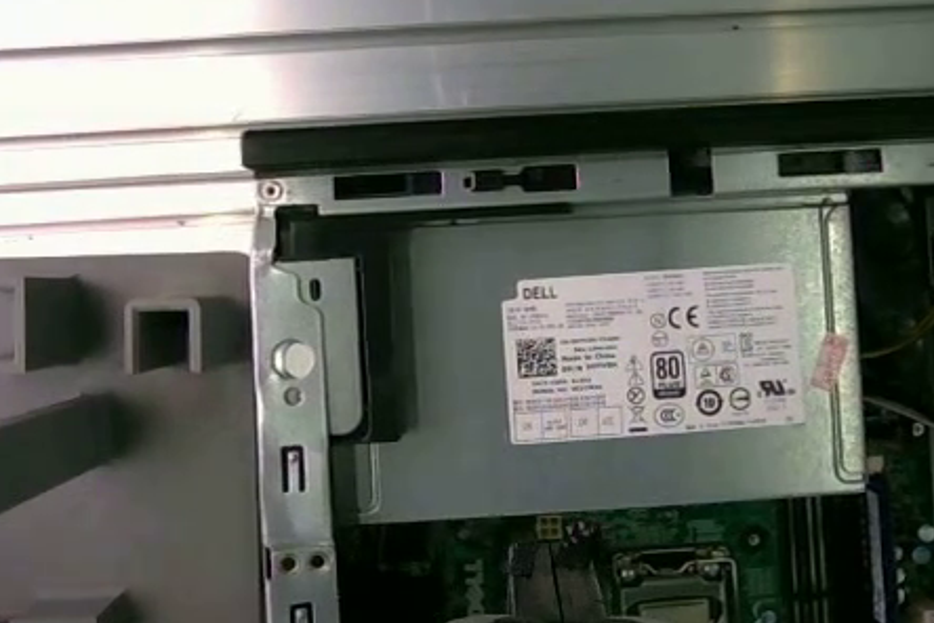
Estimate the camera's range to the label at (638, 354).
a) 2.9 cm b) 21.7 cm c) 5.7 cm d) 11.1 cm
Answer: b)
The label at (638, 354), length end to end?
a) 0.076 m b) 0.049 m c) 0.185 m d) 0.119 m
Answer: a)
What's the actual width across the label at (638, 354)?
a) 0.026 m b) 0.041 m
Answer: b)
